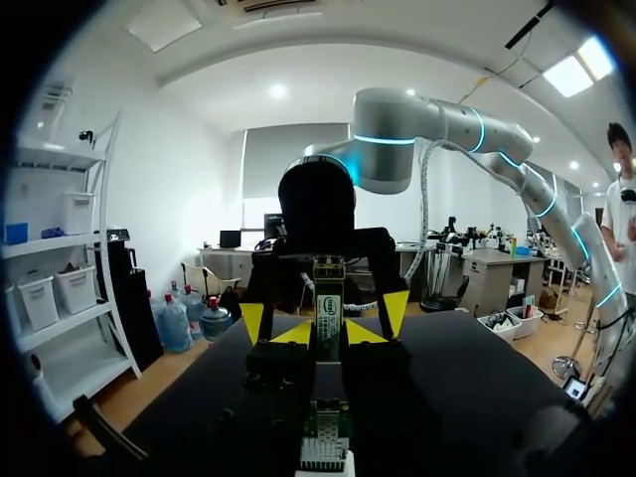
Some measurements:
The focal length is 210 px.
Guess how far point (189, 343) is from the lens. (in feet) Return JSON. Answer: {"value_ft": 4.3}
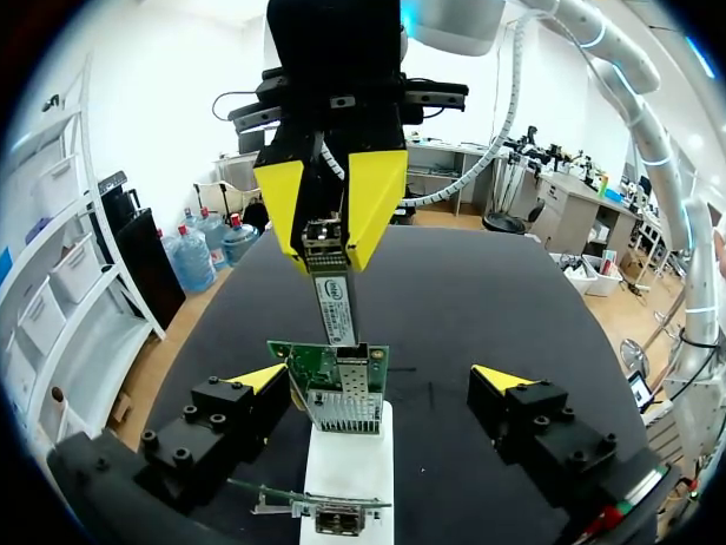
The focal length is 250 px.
Guess how far point (489, 319) is from the lens. (in feet) Return JSON. Answer: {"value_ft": 1.1}
